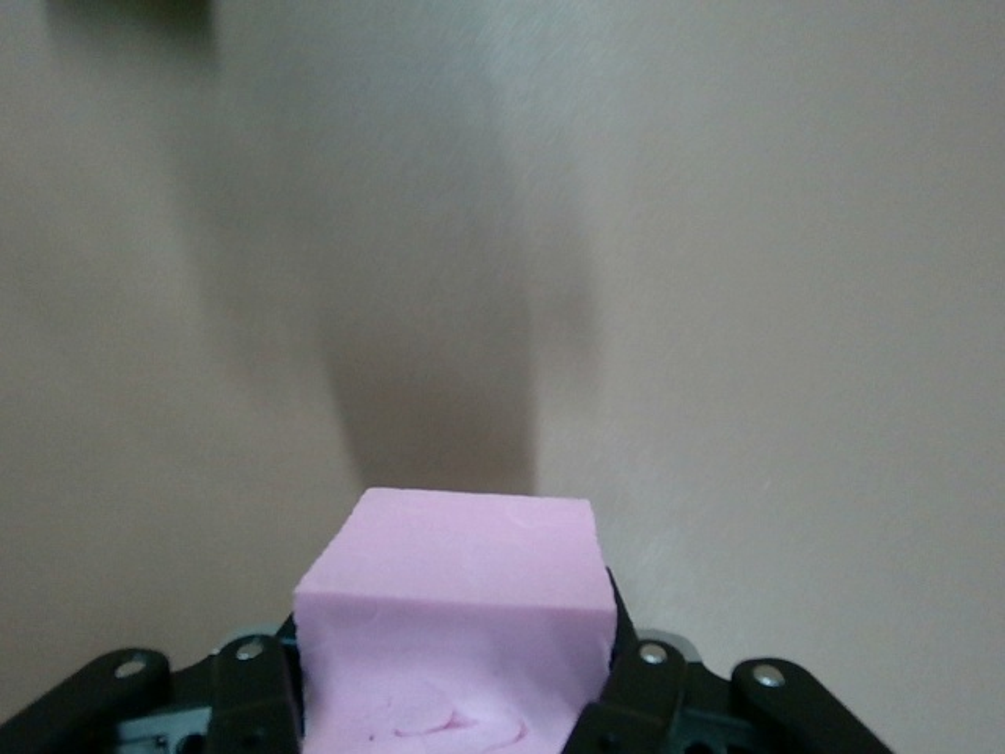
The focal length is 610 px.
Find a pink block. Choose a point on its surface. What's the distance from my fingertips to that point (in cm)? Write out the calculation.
Where the fingertips would meet: at (469, 614), depth: about 16.4 cm
Pink block: at (456, 613), depth: about 11.2 cm
Forward = object depth - fingertip depth = 11.2 - 16.4 = -5.2 cm
Right of the fingertips: about 0.1 cm
Down from the fingertips: about -2.0 cm
Straight-line distance = sqrt(forward^2 + right^2 + down^2) = sqrt((-5.2)^2 + 0.1^2 + (-2.0)^2) = 5.6 cm
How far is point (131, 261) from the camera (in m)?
0.228
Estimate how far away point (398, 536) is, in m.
0.138
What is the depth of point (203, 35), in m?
0.216
